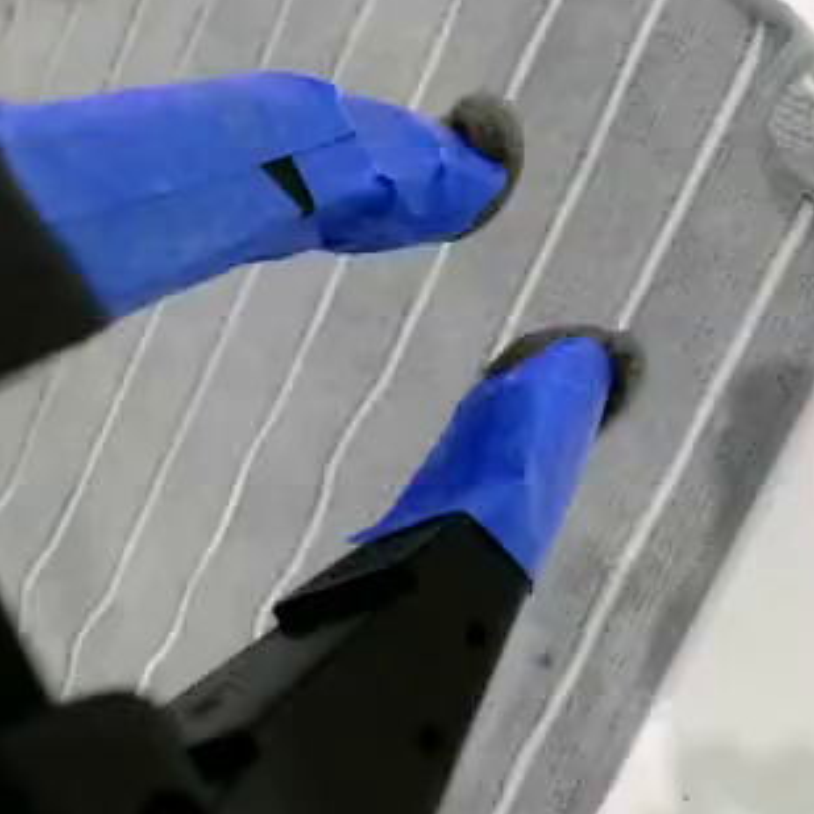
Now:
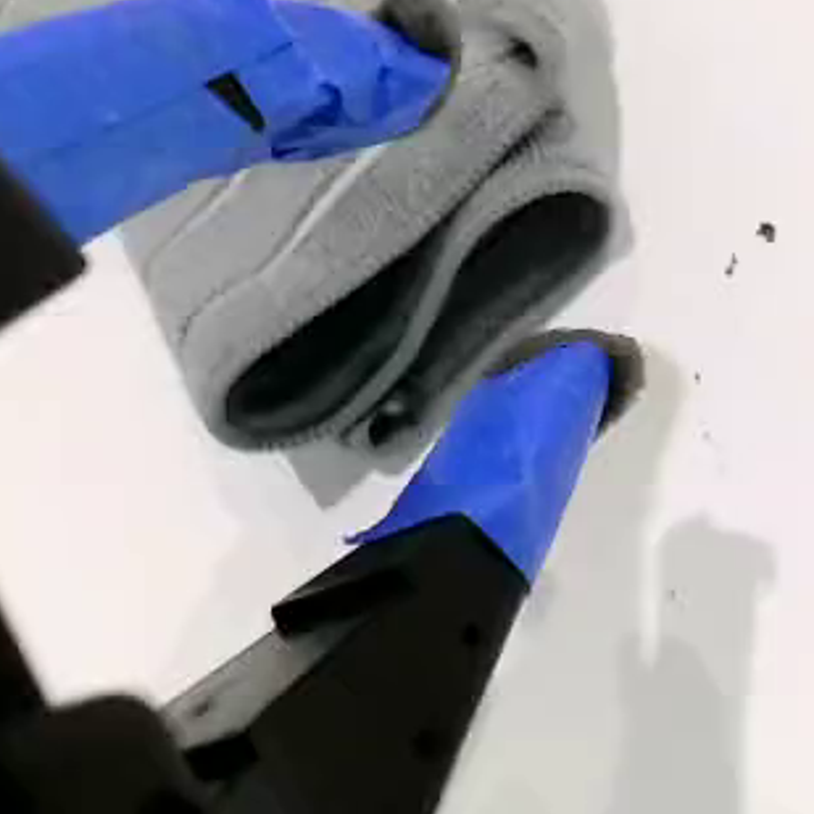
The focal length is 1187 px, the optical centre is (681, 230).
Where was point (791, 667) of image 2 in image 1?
out of view
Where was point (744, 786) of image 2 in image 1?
out of view
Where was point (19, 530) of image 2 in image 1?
out of view
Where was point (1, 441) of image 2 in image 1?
out of view
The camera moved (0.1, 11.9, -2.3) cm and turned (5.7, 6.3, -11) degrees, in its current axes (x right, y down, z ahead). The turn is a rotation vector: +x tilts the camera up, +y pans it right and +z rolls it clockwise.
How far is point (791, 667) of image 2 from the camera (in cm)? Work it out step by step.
In image 1: out of view, so can't triangulate
Depth by eye ≈ 19.0 cm
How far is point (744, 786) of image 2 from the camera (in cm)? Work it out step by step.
In image 1: out of view, so can't triangulate
Depth by eye ≈ 18.8 cm
